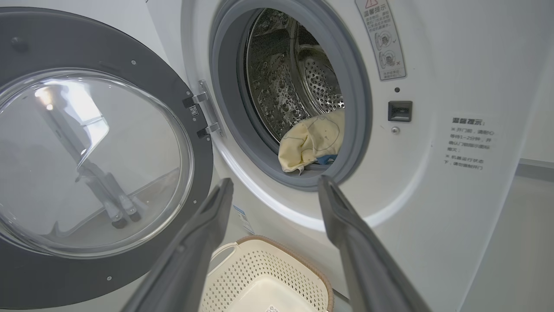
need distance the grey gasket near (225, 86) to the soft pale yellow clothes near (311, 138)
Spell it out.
Twenty centimetres.
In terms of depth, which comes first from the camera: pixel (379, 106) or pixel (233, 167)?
Pixel (379, 106).
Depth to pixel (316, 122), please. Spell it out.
Forty-one centimetres.
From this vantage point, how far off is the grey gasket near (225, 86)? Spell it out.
Forty-three centimetres.
